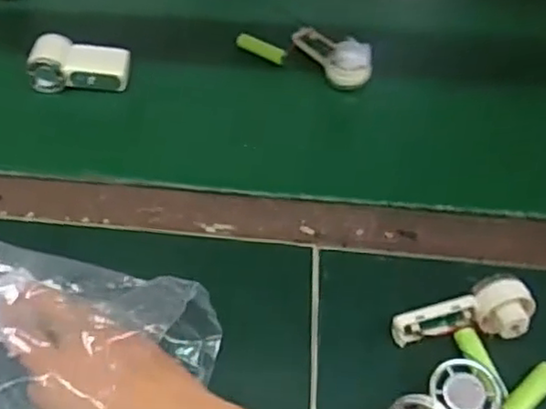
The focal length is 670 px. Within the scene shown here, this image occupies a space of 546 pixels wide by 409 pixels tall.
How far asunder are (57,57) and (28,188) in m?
0.142

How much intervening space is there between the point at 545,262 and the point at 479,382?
0.139 m

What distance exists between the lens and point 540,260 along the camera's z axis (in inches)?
20.85

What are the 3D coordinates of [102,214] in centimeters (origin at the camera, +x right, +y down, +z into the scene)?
(-13.7, 0.8, 52.8)

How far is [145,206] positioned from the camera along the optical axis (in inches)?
21.05

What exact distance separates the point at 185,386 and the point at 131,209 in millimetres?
212

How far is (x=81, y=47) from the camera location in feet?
2.015

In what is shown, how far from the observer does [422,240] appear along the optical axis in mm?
526

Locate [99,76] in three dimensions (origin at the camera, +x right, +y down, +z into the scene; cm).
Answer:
(-16.2, -12.0, 60.8)

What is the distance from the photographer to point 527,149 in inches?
38.39

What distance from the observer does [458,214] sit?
561mm

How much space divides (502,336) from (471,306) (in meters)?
0.029

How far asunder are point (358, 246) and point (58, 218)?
236 mm

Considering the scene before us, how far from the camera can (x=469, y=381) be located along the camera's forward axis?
439 mm

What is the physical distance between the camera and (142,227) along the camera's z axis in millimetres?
532

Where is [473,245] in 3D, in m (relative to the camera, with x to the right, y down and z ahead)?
(0.148, 0.030, 0.530)

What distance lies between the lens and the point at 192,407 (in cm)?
34.9
